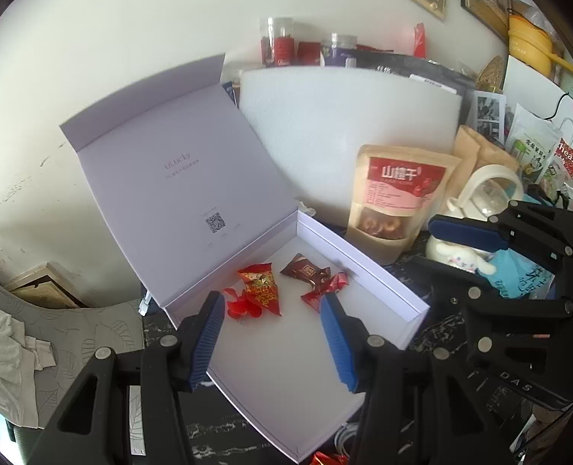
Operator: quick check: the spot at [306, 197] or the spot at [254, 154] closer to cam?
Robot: The spot at [254, 154]
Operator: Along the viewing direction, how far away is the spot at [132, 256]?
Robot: Around 0.215 m
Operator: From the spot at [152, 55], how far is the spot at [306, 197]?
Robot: Around 0.369 m
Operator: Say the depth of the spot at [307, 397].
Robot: Around 0.216 m
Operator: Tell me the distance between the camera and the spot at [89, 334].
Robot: Around 0.469 m
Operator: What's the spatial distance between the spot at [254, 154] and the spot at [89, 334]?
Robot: Around 0.726 m
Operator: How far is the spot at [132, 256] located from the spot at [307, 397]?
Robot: Around 0.255 m
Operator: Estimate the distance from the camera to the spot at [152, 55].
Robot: Around 0.259 m
